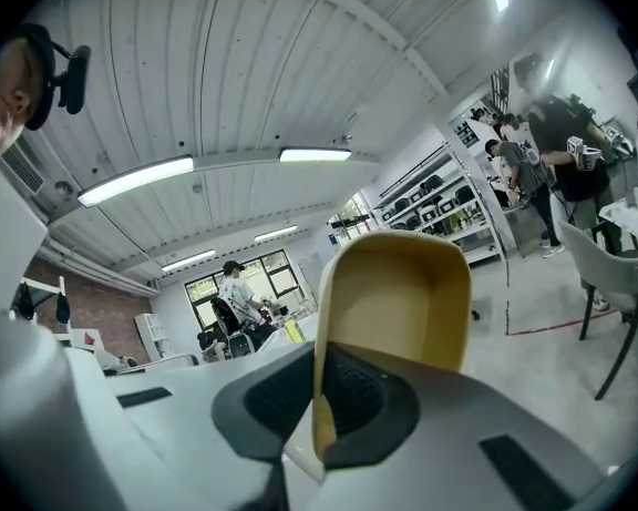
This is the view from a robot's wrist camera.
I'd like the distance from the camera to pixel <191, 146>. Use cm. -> About 143.4 cm from the camera.
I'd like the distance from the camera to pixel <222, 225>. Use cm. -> About 332.4 cm from the camera.
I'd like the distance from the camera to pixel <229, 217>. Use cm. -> About 322.5 cm from the camera.
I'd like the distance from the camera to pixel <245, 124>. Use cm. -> About 156.0 cm from the camera.
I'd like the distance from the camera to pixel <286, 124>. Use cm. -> About 182.7 cm from the camera.
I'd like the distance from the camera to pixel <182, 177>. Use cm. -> About 173.4 cm from the camera.
